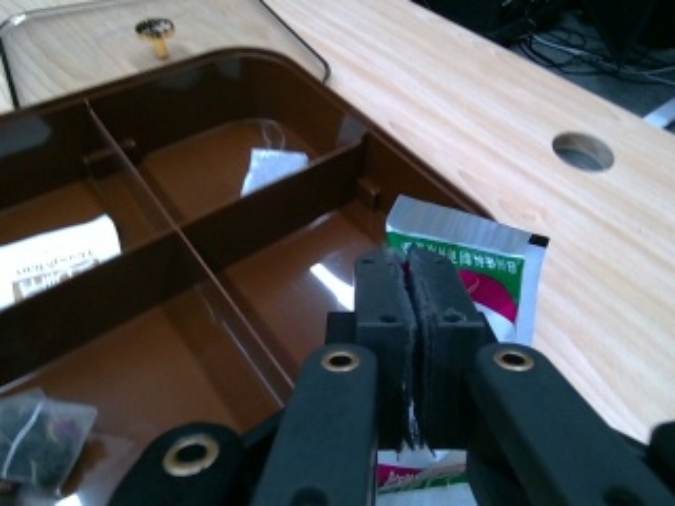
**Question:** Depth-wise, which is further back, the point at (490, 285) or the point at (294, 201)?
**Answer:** point at (294, 201)

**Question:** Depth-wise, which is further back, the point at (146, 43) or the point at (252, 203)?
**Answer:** point at (146, 43)

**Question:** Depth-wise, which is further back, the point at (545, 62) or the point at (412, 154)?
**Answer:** point at (545, 62)

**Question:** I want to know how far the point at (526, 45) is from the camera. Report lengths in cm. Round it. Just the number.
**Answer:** 173

